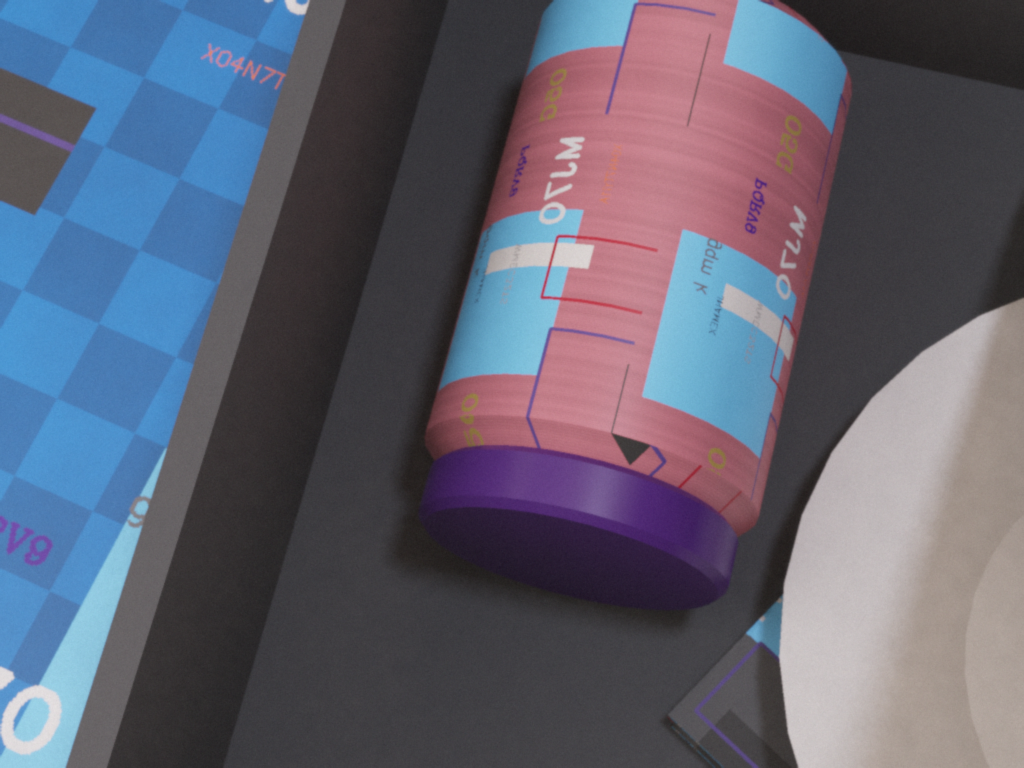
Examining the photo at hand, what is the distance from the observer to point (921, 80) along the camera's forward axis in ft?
1.897

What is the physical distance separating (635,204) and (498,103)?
0.109m

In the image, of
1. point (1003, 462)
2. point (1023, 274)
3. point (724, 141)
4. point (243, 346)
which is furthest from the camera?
point (1023, 274)

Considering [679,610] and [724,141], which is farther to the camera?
[679,610]

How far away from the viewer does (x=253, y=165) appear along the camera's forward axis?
22.68 inches

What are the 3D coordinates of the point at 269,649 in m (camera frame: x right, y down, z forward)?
(-0.061, 0.066, 0.529)

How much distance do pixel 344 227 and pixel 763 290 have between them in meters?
0.104

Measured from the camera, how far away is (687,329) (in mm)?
472

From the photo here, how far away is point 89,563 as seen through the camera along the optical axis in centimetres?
54.0

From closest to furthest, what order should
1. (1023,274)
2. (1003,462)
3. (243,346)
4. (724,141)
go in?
(243,346)
(724,141)
(1003,462)
(1023,274)

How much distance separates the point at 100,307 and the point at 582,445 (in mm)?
163

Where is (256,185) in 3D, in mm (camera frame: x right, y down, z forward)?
(-53, -42, 442)

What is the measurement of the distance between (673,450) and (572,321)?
0.037 m

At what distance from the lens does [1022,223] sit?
56.4cm

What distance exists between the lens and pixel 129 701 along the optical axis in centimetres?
40.9

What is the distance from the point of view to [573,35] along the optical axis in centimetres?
50.6

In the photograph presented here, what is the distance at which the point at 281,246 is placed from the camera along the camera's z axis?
17.69 inches

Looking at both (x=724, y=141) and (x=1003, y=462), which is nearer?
(x=724, y=141)

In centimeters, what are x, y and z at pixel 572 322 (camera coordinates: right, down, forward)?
(1.3, -1.4, 47.2)

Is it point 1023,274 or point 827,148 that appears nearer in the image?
point 827,148

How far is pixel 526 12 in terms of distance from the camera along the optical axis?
1.926 ft

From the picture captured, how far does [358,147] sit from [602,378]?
0.090 meters

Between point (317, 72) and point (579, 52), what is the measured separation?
0.257ft
